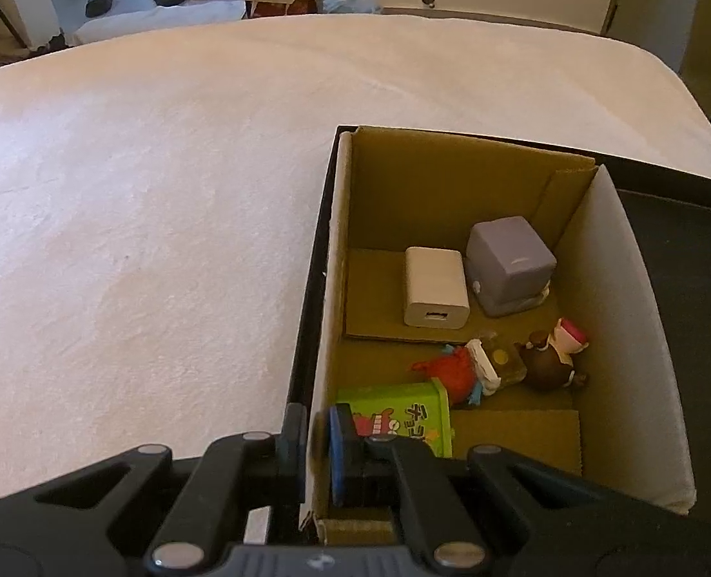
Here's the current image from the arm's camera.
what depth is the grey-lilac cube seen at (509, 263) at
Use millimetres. Its depth is about 268 millimetres.
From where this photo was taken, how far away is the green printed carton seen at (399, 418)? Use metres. 0.191 metres from the camera.
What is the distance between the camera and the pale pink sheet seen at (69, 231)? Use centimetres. 34.6 centimetres from the camera.
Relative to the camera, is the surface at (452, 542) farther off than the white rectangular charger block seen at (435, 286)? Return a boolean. False
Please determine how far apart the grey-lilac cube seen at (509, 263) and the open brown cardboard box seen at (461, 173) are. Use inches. Looks like 2.3 inches.
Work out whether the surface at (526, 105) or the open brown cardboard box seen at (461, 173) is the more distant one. My answer is the surface at (526, 105).
